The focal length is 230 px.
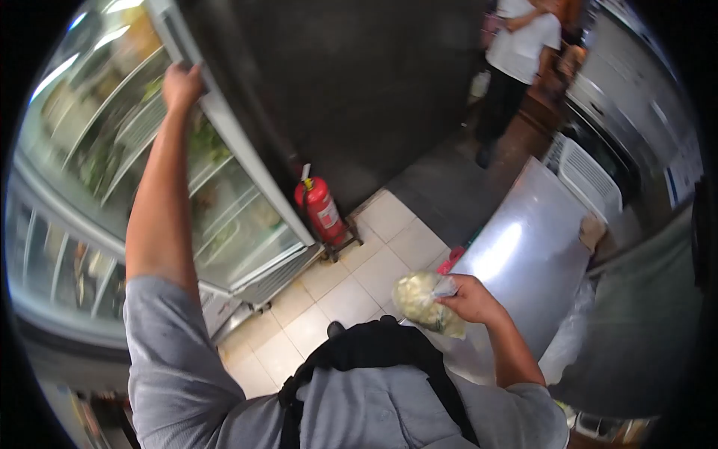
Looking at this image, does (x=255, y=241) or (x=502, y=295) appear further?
(x=255, y=241)

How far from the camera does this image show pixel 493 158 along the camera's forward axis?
5.467 feet

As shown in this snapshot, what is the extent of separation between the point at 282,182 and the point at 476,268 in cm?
104.6

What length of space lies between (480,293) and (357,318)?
105.7cm

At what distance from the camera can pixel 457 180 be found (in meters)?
1.66

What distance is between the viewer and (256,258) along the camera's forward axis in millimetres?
1050

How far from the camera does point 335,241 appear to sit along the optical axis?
4.533ft

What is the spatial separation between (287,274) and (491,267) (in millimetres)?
1002

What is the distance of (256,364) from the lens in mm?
1273

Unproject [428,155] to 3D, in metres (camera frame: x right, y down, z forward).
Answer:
(0.546, -0.622, 1.702)

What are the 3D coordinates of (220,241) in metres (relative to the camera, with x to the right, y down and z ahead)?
(-0.586, 0.032, 0.843)

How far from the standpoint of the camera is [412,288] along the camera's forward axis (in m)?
0.43

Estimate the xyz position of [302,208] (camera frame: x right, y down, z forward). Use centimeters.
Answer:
(-24.3, -10.6, 96.7)

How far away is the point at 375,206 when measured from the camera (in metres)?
1.61

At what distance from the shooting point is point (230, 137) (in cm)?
43.2

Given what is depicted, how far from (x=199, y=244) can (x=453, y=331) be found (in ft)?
3.25

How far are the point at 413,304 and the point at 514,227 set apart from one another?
17.92 inches

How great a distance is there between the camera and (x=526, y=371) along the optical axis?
275mm

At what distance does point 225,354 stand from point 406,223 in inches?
64.17
